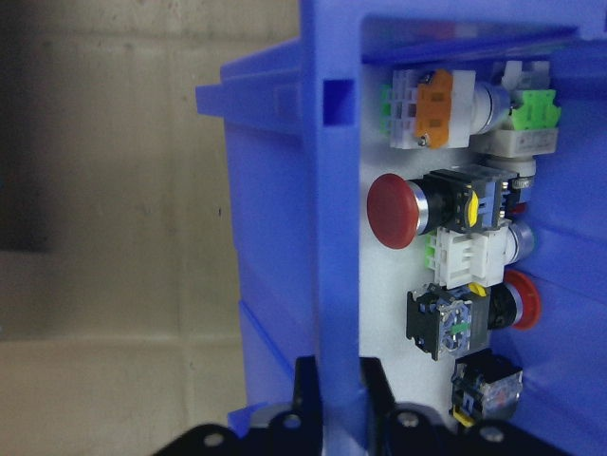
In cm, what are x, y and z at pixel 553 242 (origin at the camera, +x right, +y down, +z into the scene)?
(14.1, 0.9, 25.1)

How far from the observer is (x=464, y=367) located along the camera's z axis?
0.28m

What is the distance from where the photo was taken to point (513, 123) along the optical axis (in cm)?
22.6

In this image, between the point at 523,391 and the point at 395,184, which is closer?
the point at 395,184

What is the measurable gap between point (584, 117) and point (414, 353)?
167 mm

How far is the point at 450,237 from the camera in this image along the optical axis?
24.0 cm

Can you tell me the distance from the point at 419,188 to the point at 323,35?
141 millimetres

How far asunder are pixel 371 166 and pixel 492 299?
11.0 cm

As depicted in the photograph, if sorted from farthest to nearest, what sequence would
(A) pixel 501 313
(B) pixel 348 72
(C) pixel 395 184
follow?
1. (A) pixel 501 313
2. (C) pixel 395 184
3. (B) pixel 348 72

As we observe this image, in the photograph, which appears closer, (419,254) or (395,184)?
(395,184)

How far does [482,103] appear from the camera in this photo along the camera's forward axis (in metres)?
0.21

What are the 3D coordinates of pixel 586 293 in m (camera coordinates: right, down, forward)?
(0.153, 0.036, 0.239)

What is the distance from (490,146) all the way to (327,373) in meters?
0.17

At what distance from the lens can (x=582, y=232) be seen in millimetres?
236

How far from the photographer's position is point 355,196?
0.11 m

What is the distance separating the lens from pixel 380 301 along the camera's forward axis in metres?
0.27

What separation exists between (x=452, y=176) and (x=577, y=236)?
0.256 feet

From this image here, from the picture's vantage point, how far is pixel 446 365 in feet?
0.96

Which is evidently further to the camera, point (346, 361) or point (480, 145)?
point (480, 145)

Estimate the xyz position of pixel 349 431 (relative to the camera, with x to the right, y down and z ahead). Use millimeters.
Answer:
(12, 59, 127)

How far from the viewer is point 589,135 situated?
8.86 inches

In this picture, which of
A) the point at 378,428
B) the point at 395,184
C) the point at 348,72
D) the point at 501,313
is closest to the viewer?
the point at 348,72

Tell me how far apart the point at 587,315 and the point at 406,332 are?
0.10 meters
